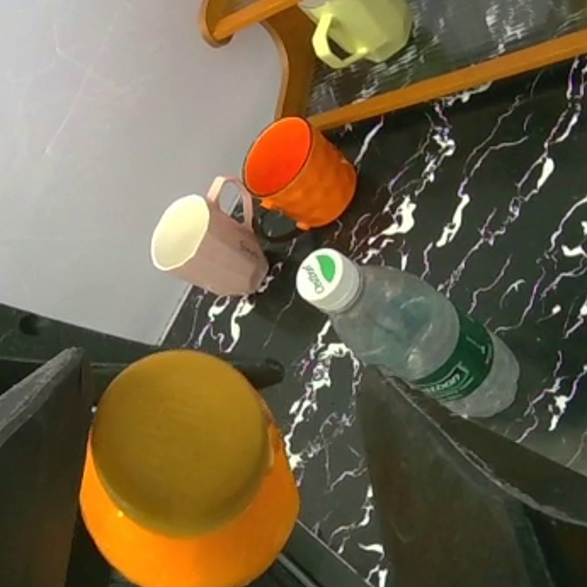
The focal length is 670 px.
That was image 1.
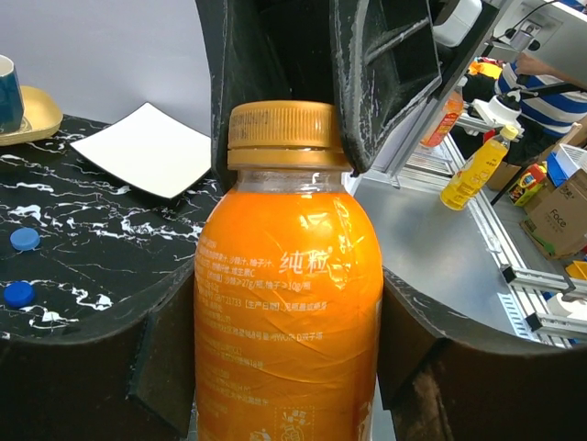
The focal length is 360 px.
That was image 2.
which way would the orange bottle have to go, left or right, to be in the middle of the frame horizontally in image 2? left
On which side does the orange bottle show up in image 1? left
